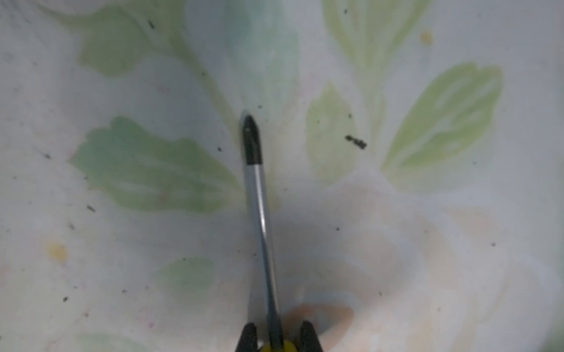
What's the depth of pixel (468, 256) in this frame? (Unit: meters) 0.087 m
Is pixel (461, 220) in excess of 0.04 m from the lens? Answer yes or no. yes
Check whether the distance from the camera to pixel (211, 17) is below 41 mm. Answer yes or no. no
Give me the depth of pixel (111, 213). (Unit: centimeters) 8.4 cm
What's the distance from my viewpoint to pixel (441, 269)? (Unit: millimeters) 88 mm
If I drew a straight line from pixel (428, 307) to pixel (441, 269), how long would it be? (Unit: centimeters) 1.4 cm
